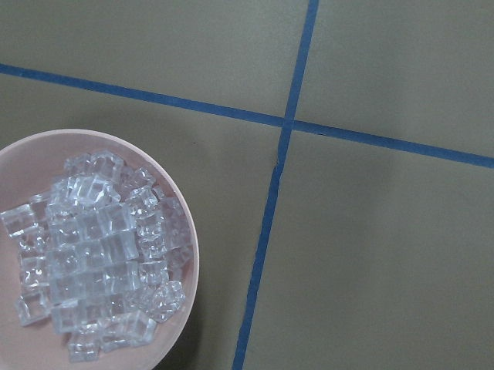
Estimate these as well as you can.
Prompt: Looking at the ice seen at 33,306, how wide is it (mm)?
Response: 30 mm.

